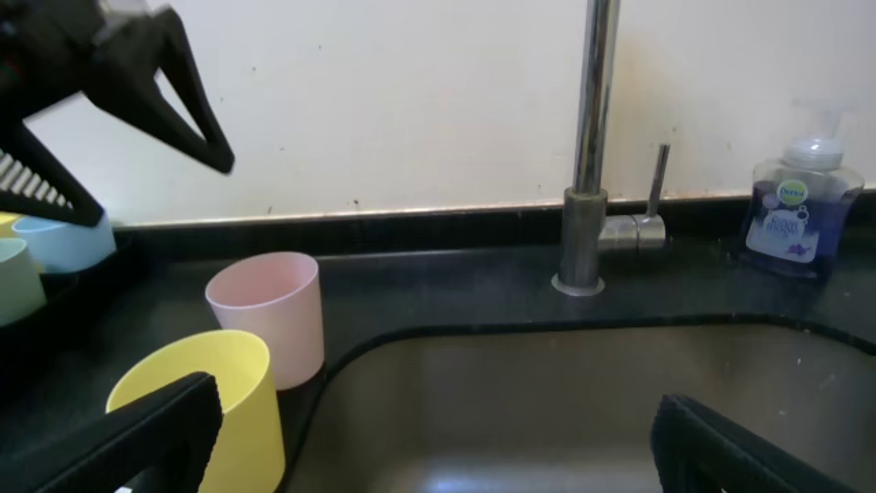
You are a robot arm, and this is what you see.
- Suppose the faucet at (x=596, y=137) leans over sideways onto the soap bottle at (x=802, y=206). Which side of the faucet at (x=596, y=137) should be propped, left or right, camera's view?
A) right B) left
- A
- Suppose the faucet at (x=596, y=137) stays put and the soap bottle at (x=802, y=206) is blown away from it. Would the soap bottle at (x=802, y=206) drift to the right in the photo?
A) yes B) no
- A
